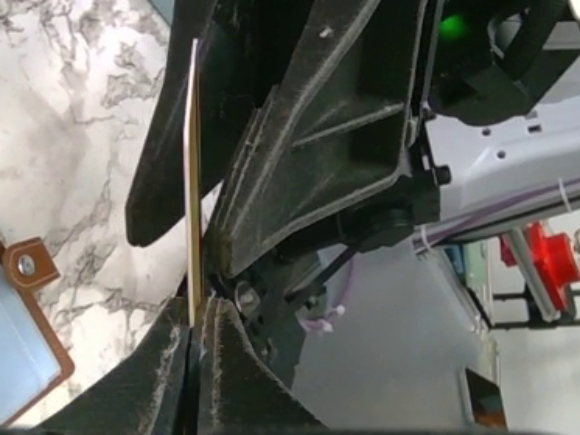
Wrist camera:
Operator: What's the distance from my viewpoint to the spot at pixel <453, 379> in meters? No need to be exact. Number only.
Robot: 0.84
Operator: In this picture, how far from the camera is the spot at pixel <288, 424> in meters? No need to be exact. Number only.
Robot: 0.08
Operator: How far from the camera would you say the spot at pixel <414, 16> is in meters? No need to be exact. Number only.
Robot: 0.19
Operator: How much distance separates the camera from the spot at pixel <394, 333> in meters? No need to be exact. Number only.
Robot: 0.72
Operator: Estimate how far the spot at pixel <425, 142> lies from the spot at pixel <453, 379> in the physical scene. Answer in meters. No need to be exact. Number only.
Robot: 0.47
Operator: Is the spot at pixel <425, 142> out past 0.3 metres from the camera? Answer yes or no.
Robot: yes
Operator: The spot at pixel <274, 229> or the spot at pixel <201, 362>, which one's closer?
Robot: spot at pixel <201, 362>
